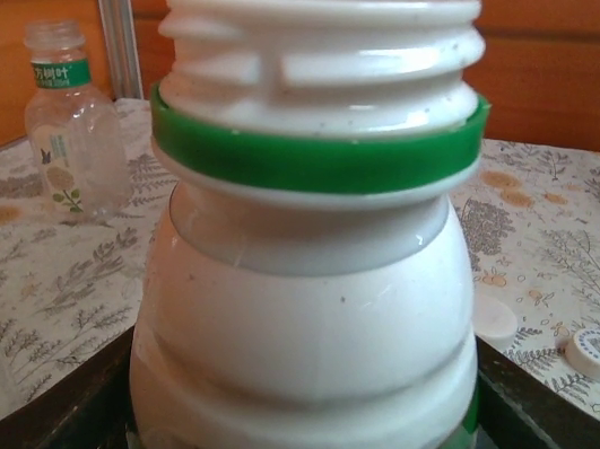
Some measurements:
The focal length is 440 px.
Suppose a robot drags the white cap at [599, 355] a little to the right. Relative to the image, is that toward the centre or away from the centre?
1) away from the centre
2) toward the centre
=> 1) away from the centre
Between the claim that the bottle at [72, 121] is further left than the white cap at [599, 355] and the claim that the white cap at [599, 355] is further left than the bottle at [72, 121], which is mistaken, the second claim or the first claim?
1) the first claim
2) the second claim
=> 2) the second claim
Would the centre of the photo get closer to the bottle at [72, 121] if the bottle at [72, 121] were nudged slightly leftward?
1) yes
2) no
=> 2) no
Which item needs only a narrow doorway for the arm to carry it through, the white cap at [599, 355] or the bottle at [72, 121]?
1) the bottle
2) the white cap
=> 2) the white cap
